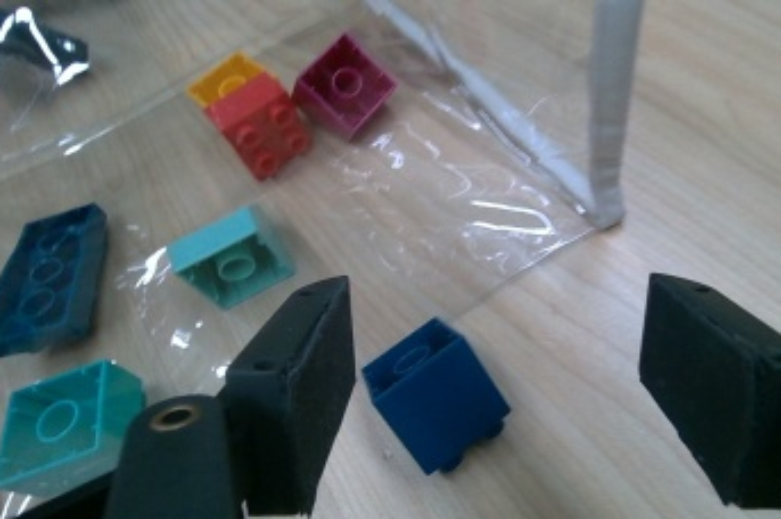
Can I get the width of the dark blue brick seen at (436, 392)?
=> ~3.1 cm
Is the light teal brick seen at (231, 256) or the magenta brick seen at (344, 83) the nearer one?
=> The light teal brick
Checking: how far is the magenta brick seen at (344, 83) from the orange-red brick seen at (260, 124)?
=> ~4.1 cm
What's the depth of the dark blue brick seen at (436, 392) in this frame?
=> ~13.9 cm
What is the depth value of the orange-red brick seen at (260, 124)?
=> ~20.4 cm
